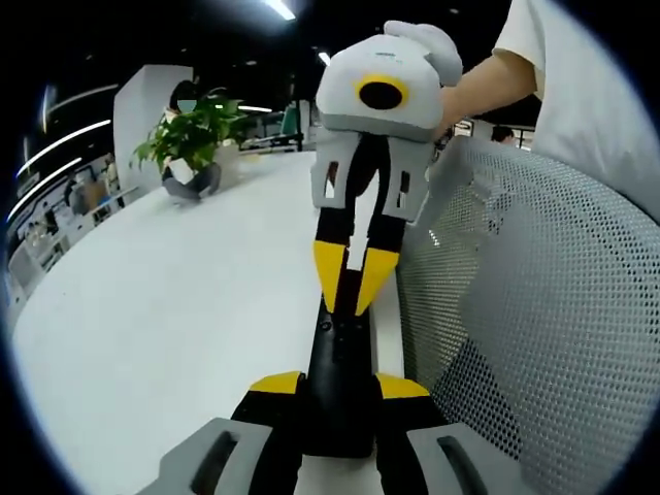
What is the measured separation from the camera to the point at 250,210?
0.366m

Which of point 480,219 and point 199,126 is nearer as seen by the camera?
point 480,219

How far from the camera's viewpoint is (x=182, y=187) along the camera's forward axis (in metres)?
0.389

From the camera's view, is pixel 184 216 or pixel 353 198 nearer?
pixel 353 198

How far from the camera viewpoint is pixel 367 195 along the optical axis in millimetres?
432

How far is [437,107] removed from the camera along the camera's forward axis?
0.309 ft

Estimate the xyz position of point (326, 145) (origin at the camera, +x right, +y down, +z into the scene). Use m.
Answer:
(-0.010, -0.082, 0.134)

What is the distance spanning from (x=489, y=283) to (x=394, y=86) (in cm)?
13.7

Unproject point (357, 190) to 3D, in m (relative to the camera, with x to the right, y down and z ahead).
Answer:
(0.011, -0.053, 0.149)

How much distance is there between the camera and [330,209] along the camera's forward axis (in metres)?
0.138

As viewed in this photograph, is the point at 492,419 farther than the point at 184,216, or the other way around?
the point at 184,216

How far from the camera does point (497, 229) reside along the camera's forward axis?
0.133 m

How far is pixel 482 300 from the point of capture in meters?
0.128

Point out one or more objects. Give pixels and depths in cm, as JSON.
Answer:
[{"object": "long black remote control", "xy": [336, 356], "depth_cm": 11.5}, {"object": "potted plant", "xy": [191, 143], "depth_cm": 42.2}, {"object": "white table", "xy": [175, 299], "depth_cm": 17.5}]

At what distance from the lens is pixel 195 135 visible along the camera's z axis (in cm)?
41.1

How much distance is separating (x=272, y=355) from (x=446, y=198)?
0.712ft

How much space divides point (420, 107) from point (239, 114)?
25.21 inches

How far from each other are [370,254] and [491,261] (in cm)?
9.0
